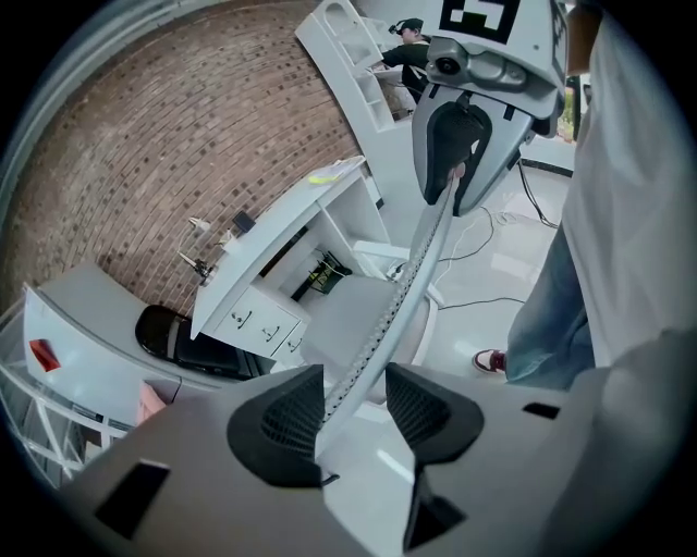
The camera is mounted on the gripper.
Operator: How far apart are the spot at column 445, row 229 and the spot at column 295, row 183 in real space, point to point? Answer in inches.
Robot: Approx. 51.6 inches
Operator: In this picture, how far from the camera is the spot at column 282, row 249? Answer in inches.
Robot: Approx. 46.8 inches
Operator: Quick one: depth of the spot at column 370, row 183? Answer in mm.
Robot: Approx. 1555 millimetres
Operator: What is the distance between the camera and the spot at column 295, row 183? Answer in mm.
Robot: Approx. 1108 millimetres
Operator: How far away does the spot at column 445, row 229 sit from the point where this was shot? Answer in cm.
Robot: Approx. 11.1 centimetres
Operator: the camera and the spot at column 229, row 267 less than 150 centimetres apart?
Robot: Yes
